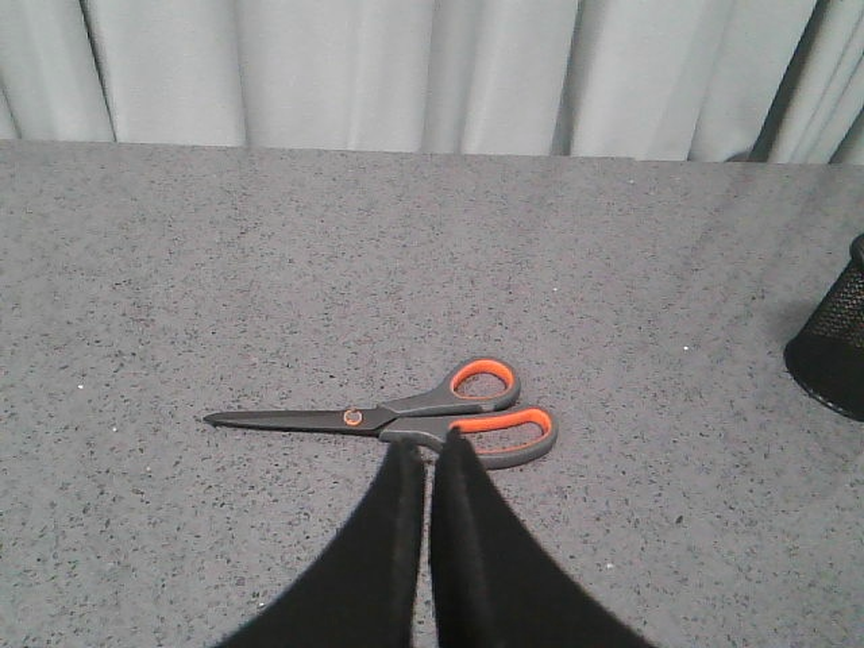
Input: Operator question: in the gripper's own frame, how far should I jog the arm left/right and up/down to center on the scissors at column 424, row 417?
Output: Go 0.1 centimetres left and 12.8 centimetres down.
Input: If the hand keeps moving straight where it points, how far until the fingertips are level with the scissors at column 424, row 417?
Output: Looks like 23.8 centimetres.
